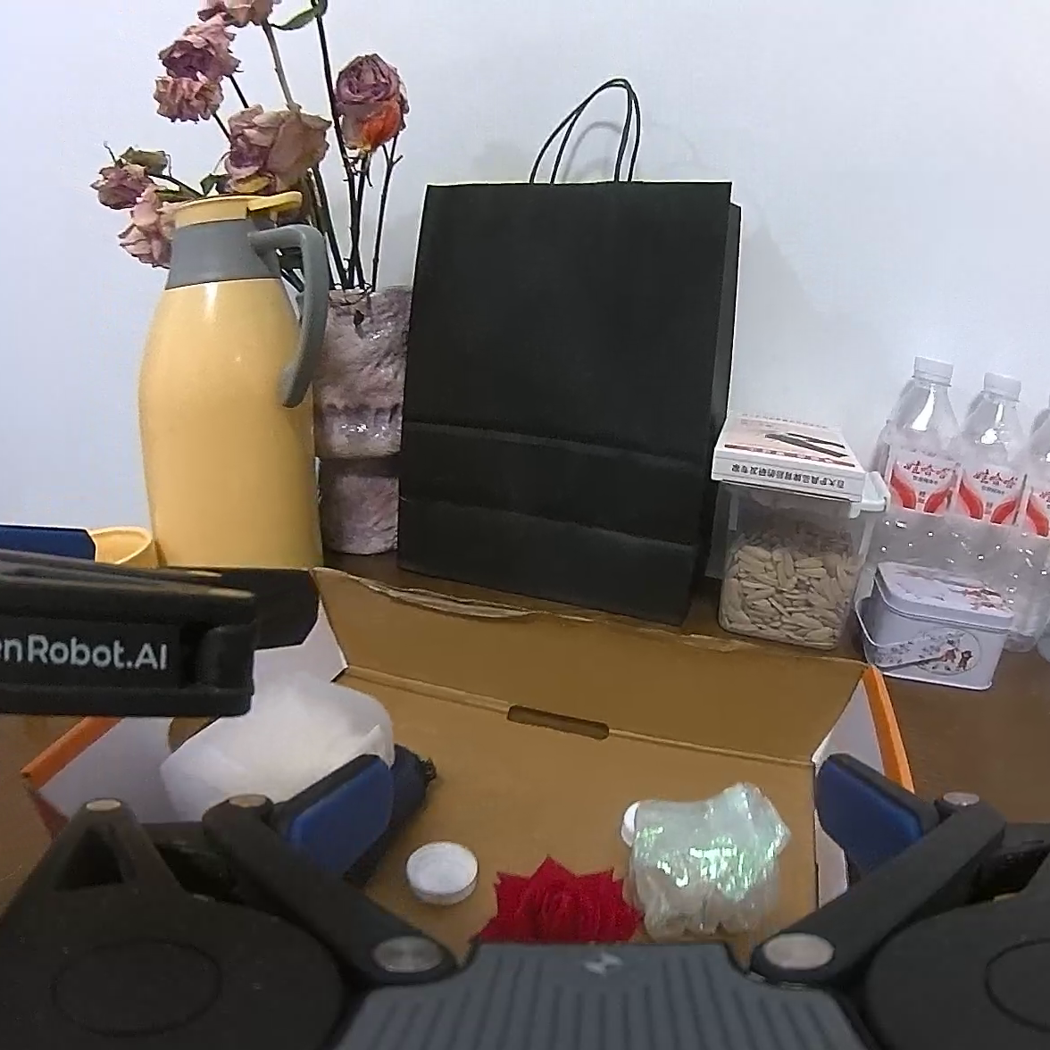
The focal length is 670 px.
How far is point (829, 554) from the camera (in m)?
0.459
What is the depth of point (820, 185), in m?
0.460
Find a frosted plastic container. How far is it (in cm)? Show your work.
Location: (794, 550)
Edges: (726, 554), (862, 561)
Size in the image = sqrt((862 - 726)^2 + (561 - 554)^2) = 136 px
Real size ≈ 10.1 cm
Depth = focal length * real size / size in the image = 670 * 10.1 / 136 = 49.8 cm
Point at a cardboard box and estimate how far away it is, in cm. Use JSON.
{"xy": [545, 719], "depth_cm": 38.0}
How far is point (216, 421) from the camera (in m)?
0.387
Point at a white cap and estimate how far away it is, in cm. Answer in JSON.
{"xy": [441, 872], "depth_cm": 25.8}
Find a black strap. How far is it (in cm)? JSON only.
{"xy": [635, 111], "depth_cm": 46.8}
